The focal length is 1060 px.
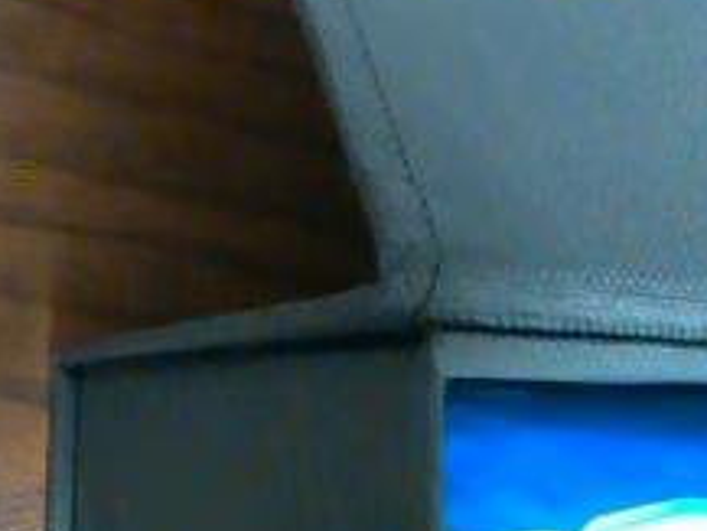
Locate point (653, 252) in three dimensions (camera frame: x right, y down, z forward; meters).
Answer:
(0.027, -0.001, 0.105)

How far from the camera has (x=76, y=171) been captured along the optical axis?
0.15 metres

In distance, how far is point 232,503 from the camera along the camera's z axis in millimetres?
108

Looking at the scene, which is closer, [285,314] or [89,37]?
[285,314]

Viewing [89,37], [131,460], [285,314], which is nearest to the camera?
[285,314]

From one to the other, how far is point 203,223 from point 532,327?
0.08 m

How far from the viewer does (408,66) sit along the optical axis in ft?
0.34

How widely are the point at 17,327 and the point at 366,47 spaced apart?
0.07 metres

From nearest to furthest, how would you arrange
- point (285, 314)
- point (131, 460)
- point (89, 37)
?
point (285, 314) < point (131, 460) < point (89, 37)

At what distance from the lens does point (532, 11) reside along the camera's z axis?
0.12 m

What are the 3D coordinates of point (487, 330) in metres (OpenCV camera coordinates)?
(0.011, 0.005, 0.092)

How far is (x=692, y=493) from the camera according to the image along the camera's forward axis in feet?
0.51

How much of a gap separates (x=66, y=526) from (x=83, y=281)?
35 millimetres

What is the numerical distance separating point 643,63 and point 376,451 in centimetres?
5.8

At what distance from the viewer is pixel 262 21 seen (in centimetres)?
17.5

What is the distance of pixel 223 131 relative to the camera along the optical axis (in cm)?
16.8

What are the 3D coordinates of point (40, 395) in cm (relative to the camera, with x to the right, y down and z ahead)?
(-4.5, 1.9, 14.7)

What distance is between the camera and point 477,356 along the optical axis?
9.5 centimetres

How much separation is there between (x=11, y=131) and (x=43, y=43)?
0.01 m

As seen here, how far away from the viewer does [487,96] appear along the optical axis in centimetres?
10.6

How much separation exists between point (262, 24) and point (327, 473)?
99 millimetres

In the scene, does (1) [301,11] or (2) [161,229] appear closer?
(1) [301,11]

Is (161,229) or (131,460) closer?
(131,460)
